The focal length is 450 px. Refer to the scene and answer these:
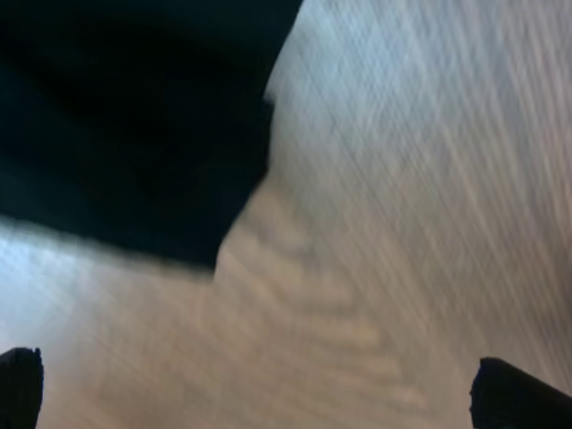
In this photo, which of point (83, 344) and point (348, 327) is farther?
point (348, 327)

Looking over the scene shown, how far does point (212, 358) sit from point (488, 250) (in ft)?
0.419

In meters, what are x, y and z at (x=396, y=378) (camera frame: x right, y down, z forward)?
(0.054, 0.081, 0.224)

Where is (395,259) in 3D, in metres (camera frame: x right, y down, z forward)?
(0.045, 0.018, 0.188)

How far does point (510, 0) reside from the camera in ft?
0.482

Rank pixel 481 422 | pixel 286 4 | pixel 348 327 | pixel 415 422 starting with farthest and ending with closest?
1. pixel 415 422
2. pixel 348 327
3. pixel 286 4
4. pixel 481 422

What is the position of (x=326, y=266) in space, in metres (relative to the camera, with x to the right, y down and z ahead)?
(0.016, 0.021, 0.183)

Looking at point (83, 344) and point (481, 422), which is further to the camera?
point (83, 344)

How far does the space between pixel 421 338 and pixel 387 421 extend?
0.058m

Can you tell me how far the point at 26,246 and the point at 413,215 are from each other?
0.477 feet

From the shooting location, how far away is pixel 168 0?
0.112 metres

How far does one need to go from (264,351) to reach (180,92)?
0.403ft

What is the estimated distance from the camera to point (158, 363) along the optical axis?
19.1cm

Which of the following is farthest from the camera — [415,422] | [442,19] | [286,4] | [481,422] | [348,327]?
[415,422]

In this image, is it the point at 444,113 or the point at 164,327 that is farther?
the point at 164,327

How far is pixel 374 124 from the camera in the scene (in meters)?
0.158

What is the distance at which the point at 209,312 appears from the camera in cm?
18.3

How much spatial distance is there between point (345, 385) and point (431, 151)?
4.76 inches

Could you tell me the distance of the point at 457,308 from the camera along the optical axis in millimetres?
208

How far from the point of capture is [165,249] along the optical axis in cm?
14.4

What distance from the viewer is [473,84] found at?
0.158 metres

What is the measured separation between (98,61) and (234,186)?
0.053 meters

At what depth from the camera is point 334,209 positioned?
170mm
